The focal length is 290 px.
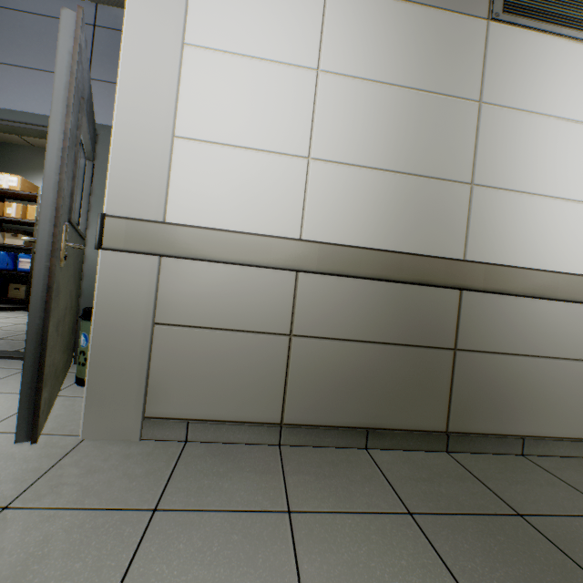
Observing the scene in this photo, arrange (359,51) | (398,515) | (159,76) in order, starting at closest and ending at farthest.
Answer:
(398,515) → (159,76) → (359,51)

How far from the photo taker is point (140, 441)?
1515 mm

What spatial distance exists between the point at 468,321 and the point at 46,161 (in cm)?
237

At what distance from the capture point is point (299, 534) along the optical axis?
103 cm

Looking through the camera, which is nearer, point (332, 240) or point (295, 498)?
point (295, 498)

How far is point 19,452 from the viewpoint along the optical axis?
1.33 meters

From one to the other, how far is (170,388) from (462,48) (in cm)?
259

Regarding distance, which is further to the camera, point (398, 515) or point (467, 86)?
point (467, 86)

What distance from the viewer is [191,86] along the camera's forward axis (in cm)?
156

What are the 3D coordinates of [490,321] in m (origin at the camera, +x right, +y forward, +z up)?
(1.22, 1.78, -0.18)

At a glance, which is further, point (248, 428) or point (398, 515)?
point (248, 428)

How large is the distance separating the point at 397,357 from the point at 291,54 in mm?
1825

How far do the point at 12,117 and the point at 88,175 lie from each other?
3.29 ft

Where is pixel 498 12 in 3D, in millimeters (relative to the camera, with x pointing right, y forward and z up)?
(1252, 1762, 1687)

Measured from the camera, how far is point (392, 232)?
1704mm

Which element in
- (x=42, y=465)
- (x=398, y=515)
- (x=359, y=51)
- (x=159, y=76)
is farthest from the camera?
(x=359, y=51)

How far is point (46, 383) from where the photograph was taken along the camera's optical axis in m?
1.45

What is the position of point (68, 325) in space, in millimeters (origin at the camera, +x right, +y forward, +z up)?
(-1573, 2059, -241)

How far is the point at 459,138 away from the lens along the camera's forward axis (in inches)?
68.9

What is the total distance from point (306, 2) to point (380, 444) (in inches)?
100

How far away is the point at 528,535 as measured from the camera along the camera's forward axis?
1.14 meters

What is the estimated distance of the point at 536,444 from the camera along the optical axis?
1805mm

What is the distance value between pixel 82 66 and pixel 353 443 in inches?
97.7
